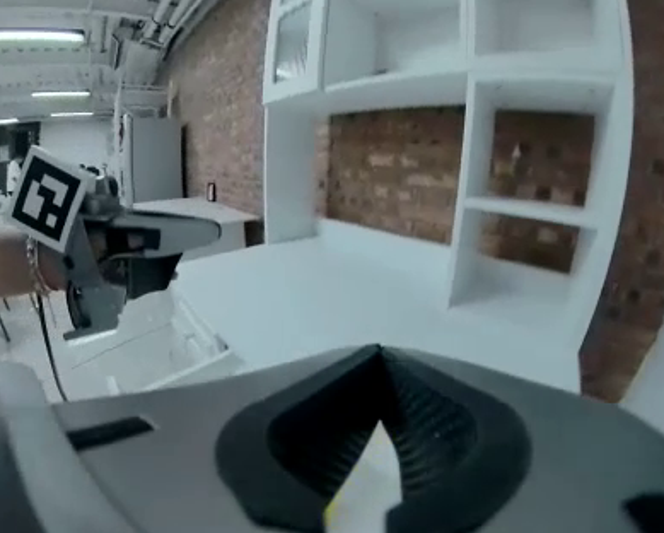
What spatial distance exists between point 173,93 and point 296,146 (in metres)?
2.869

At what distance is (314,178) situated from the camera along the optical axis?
1.071 m

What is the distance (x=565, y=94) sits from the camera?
30.2 centimetres

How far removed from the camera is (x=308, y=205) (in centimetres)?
109.1

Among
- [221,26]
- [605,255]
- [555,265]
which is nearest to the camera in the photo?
[605,255]

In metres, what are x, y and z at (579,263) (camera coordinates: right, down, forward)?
(0.533, 0.015, 0.407)

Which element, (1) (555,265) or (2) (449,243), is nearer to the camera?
(1) (555,265)

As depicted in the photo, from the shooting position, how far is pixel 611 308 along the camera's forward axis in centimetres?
48.7

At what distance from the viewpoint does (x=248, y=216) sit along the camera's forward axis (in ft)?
5.284

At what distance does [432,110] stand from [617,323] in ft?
2.981

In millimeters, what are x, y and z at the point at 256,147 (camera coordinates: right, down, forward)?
(-477, -700, 1474)

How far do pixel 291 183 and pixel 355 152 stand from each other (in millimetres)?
288

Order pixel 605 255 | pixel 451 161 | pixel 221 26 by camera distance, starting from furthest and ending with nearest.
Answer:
pixel 221 26 → pixel 451 161 → pixel 605 255

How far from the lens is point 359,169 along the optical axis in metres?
0.985

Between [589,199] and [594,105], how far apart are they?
217 mm

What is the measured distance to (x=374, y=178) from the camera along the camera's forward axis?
0.945 m

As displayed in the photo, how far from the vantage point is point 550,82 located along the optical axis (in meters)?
0.276

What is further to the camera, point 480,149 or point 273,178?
point 273,178

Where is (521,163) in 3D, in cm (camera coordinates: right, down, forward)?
(53.3, -28.6, 56.6)

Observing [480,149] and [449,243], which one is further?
[449,243]

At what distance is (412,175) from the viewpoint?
82.8 cm

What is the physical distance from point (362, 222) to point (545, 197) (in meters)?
0.686

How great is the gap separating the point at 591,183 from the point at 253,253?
3.352ft
